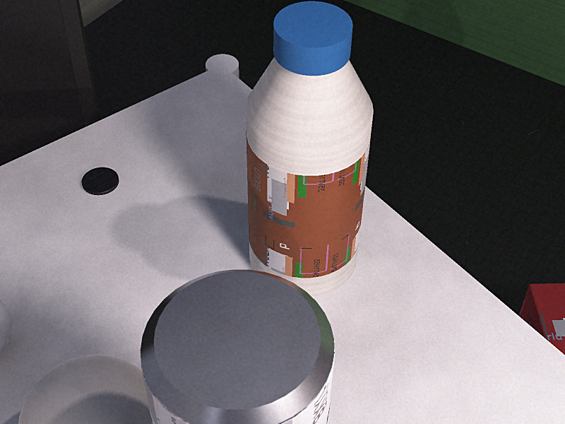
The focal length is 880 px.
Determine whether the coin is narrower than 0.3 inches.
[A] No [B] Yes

A

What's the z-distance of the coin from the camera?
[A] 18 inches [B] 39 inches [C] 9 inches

A

